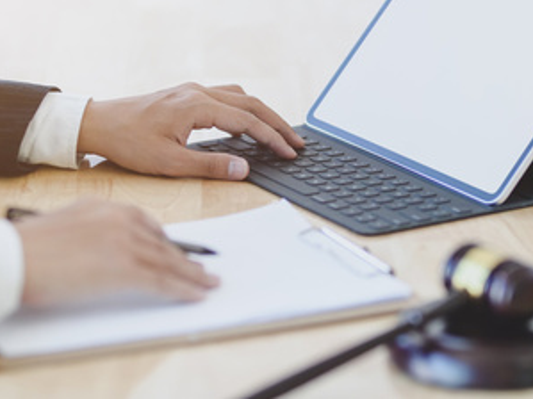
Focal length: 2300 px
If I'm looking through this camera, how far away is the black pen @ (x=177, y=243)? 158.7 centimetres
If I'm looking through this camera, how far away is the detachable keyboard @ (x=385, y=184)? 175.4 centimetres
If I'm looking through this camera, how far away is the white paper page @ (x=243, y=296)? 153.3 centimetres
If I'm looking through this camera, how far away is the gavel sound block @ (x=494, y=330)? 146.1 centimetres
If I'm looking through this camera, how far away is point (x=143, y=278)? 149.6 centimetres
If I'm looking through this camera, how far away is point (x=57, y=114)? 181.2 centimetres
